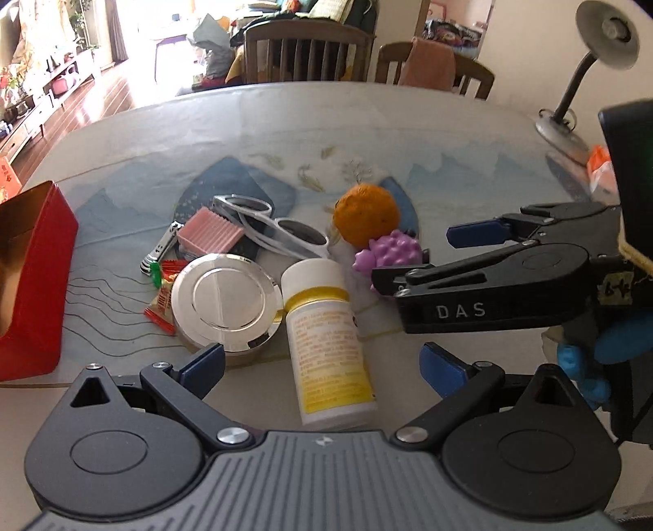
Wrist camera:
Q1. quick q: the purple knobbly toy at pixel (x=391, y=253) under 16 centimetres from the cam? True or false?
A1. False

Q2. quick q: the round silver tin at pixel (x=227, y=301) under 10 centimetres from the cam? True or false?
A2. False

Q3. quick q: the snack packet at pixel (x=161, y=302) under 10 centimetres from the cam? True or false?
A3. False

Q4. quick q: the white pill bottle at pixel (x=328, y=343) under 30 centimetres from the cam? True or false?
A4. True

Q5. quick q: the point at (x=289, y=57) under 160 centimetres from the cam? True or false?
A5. True

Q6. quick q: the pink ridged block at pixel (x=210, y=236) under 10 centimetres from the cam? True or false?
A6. False

